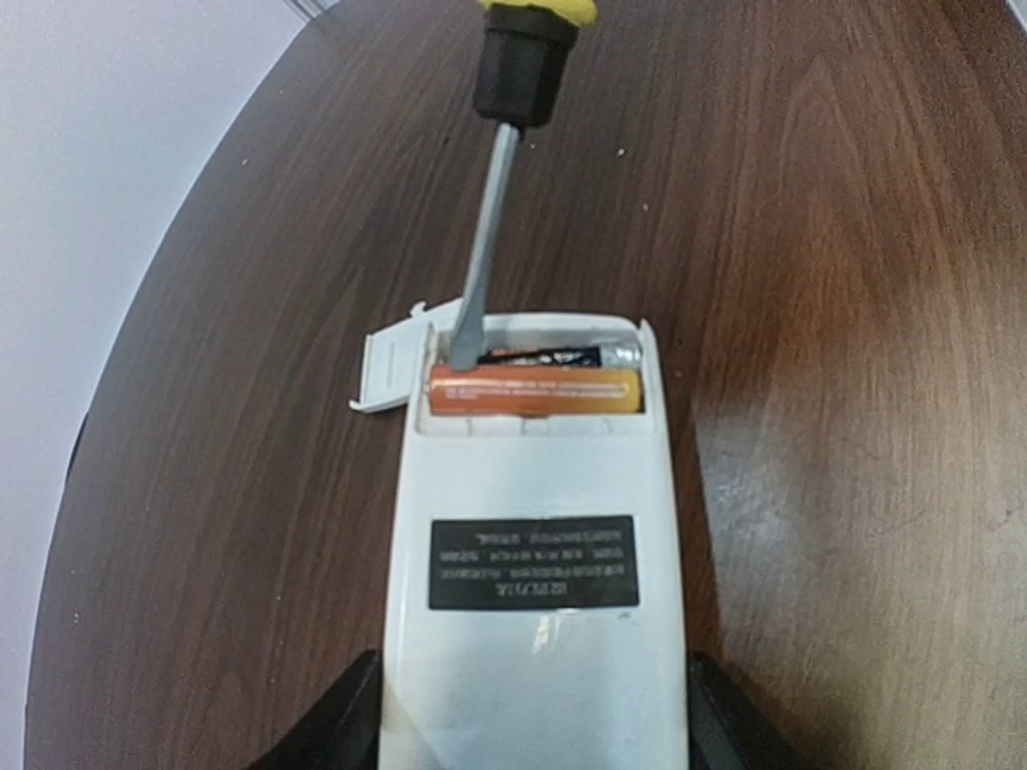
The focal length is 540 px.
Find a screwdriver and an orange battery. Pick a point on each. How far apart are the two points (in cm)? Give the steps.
Screwdriver: at (530, 32), depth ≈ 6.8 cm
Orange battery: at (530, 392), depth ≈ 10.9 cm
Offset across the image ≈ 5.3 cm
Depth offset = 10.9 − 6.8 = 4.1 cm
Total distance = √(offset across the image² + depth offset²) = √(5.3² + 4.1²) = 6.7 cm
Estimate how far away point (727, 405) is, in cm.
12.4
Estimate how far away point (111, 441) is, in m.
0.350
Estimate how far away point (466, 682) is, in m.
0.081
